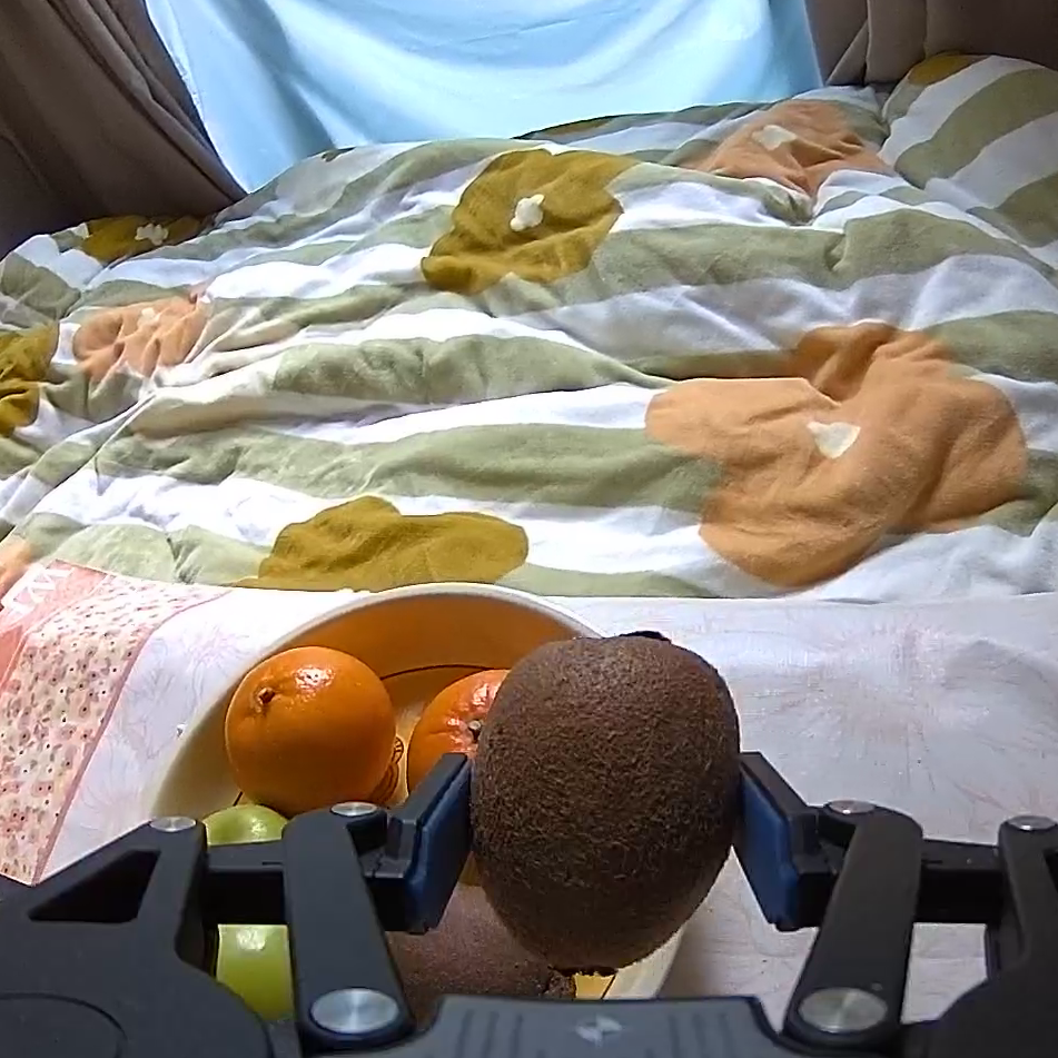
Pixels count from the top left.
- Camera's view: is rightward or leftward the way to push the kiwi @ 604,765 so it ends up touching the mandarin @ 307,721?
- Leftward.
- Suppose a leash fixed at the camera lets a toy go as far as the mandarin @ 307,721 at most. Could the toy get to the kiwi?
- Yes.
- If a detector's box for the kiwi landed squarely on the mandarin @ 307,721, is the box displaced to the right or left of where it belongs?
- Left.
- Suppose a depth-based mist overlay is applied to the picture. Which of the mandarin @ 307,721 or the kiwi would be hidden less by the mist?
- The kiwi.
